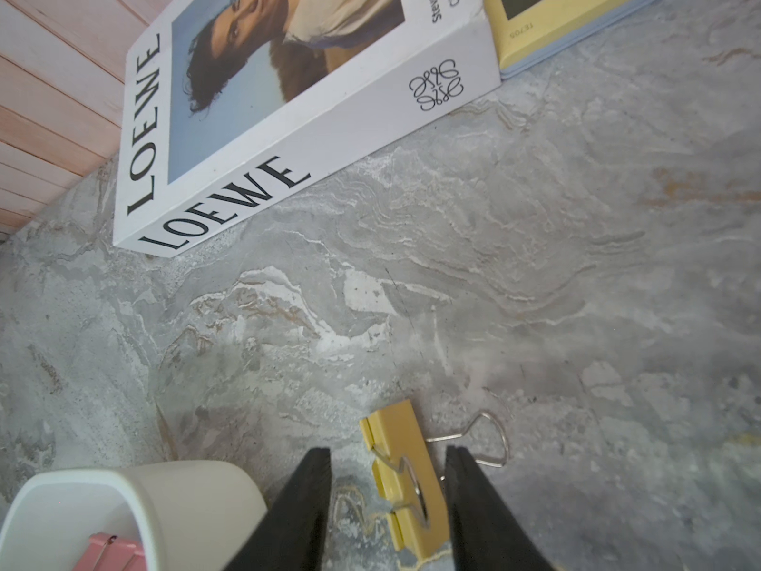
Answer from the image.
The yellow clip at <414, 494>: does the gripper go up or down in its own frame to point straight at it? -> down
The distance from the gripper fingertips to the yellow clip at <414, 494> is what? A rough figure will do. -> 4 centimetres
